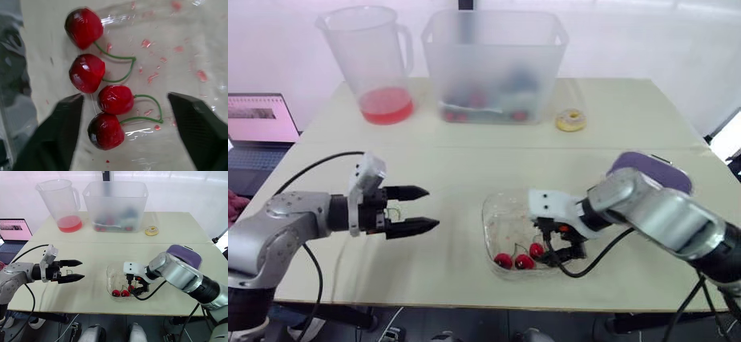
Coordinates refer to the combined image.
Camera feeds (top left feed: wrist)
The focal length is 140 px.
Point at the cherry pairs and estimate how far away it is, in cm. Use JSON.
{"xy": [116, 99], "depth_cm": 11.3}
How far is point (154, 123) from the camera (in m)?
0.134
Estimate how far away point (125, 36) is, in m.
0.134
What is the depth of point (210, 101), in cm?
12.8
